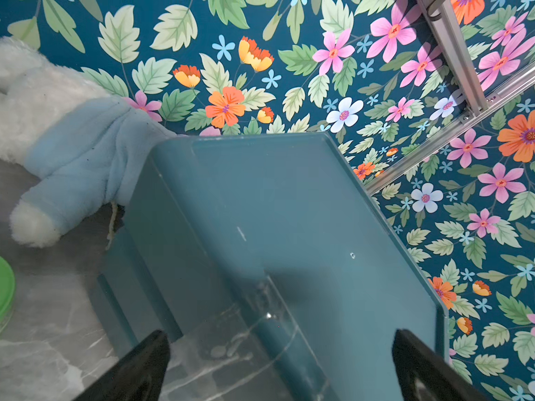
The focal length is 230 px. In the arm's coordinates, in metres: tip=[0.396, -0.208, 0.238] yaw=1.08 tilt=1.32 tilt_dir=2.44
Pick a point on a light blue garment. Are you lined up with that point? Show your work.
Light blue garment: pixel (87, 157)
Where the gripper would land if lowered vertically: (286, 341)
Offset right in the picture ≈ -0.138 m
Offset up in the picture ≈ 0.163 m
Picture right, in the arm's axes = (cos(yaw), sin(yaw)) = (cos(1.08), sin(1.08)) = (0.471, 0.882)
Picture up, in the arm's axes = (-sin(yaw), cos(yaw)) = (-0.882, 0.471)
Move = offset right × picture right + offset up × picture up = -0.138 × (0.471, 0.882) + 0.163 × (-0.882, 0.471) = (-0.209, -0.045) m
Goal = tip + move = (0.396, -0.208) + (-0.209, -0.045) = (0.187, -0.253) m
Distance to move = √((-0.209)² + (-0.045)²) = 0.214 m
Lined up (within 0.02 m)? 0.214 ≥ 0.02, so no
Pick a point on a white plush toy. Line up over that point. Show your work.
White plush toy: pixel (43, 120)
Where the gripper would land if lowered vertically: (286, 341)
Offset right in the picture ≈ -0.180 m
Offset up in the picture ≈ 0.175 m
Picture right, in the arm's axes = (cos(yaw), sin(yaw)) = (cos(1.08), sin(1.08)) = (0.471, 0.882)
Picture up, in the arm's axes = (-sin(yaw), cos(yaw)) = (-0.882, 0.471)
Move = offset right × picture right + offset up × picture up = -0.180 × (0.471, 0.882) + 0.175 × (-0.882, 0.471) = (-0.239, -0.076) m
Goal = tip + move = (0.396, -0.208) + (-0.239, -0.076) = (0.157, -0.284) m
Distance to move = √((-0.239)² + (-0.076)²) = 0.251 m
Lined up to begin with (within 0.02 m)? 0.251 ≥ 0.02, so no
